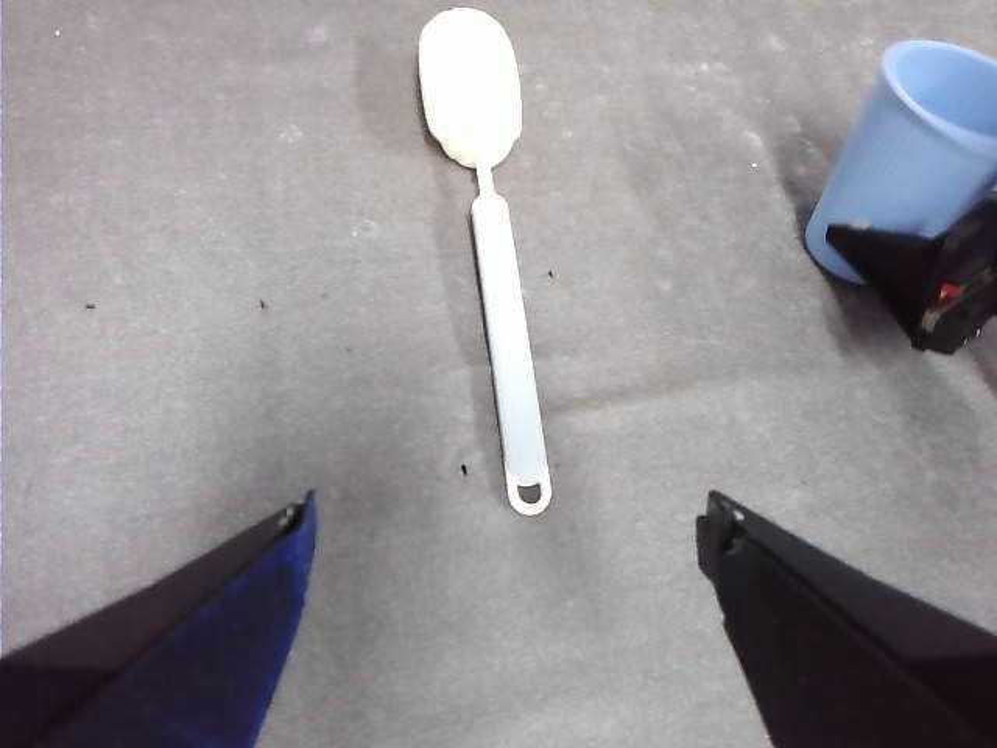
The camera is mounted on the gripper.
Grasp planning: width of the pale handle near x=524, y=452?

About 0.018 meters

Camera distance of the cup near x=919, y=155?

About 0.338 meters

